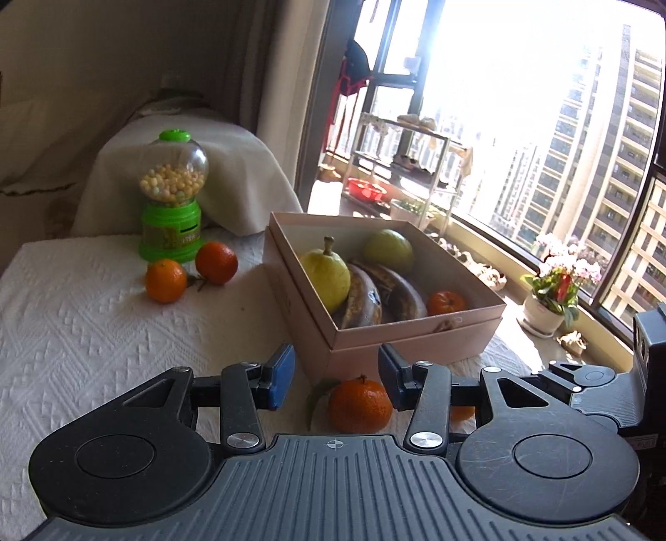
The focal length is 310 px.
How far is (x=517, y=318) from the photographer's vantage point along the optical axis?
149.2cm

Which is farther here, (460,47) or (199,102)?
(460,47)

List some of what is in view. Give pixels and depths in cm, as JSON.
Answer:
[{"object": "pear", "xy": [325, 274], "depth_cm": 27.9}, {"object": "flower pot", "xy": [545, 316], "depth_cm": 134.0}, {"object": "green candy dispenser", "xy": [173, 199], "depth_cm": 29.9}, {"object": "round green fruit", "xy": [389, 251], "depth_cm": 37.7}, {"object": "pink box", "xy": [416, 333], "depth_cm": 23.3}, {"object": "leafy mandarin", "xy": [360, 404], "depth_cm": 18.9}]

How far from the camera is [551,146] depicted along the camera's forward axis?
161.5 cm

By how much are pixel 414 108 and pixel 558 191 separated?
1.392 meters

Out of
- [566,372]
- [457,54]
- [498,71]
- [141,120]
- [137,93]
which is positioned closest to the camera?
[566,372]

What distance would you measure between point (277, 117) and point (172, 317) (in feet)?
1.444

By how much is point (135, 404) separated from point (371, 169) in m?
2.980

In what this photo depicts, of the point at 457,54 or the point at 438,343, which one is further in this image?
the point at 457,54

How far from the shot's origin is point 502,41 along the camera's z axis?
1632 mm

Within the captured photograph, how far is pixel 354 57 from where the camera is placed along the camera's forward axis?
1.257 meters

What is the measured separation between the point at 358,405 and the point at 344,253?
24.3 centimetres

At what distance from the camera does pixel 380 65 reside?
104.34 inches

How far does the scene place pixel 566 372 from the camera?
212 millimetres

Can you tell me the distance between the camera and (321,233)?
376 mm

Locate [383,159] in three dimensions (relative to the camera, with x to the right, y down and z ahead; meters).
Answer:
(0.428, -0.995, 2.525)

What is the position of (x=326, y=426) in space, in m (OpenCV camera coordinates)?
(-0.005, 0.108, 0.204)

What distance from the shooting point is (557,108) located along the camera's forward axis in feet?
4.894
